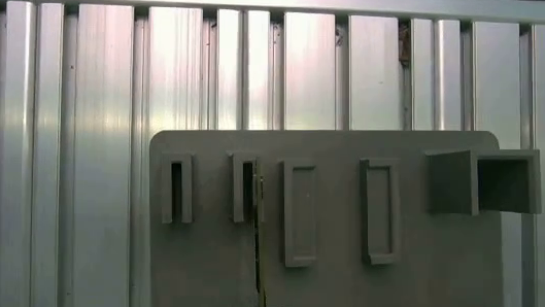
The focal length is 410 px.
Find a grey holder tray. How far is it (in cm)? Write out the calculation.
Position in the image: (381, 246)
Endpoints: (152, 265), (501, 267)
Size in the image = √((501 − 152)² + (267 − 265)²) = 349 px
Physical size ≈ 20.5 cm
Depth = focal length × physical size / size in the image = 410 × 20.5 / 349 = 24.1 cm
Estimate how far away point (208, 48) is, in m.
0.244
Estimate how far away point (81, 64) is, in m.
0.234
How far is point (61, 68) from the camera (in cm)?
23.3
